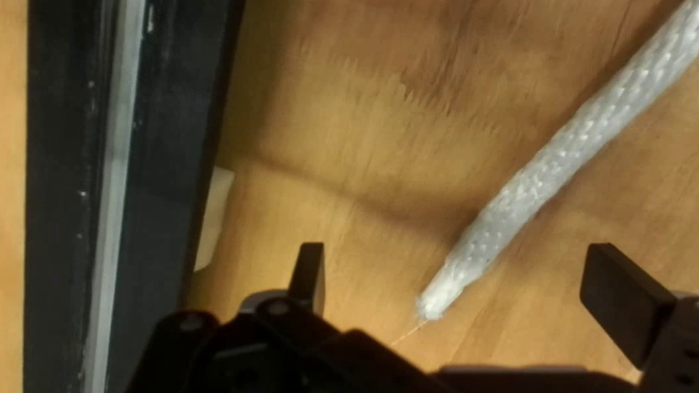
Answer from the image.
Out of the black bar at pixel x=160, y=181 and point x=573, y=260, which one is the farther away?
point x=573, y=260
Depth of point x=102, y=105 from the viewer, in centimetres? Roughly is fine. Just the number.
17
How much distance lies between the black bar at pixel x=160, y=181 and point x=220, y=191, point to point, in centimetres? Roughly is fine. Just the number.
5
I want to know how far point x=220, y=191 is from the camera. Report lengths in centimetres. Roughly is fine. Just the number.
23
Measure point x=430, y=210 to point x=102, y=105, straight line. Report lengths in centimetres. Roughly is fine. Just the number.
14
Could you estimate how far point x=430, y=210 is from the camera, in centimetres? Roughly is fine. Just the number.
22
